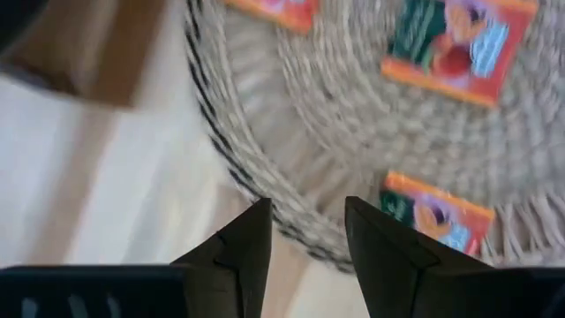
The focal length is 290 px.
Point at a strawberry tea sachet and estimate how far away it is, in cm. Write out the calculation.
Location: (454, 44)
Edges: (397, 20), (513, 55)
Apparent span = √((513 - 397)² + (55 - 20)²) = 121 px
True span ≈ 7.4 cm
Depth = focal length × true span / apparent span = 290 × 7.4 / 121 = 17.7 cm
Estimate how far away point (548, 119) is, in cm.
18.2
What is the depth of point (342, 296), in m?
0.205
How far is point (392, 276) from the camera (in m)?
0.070
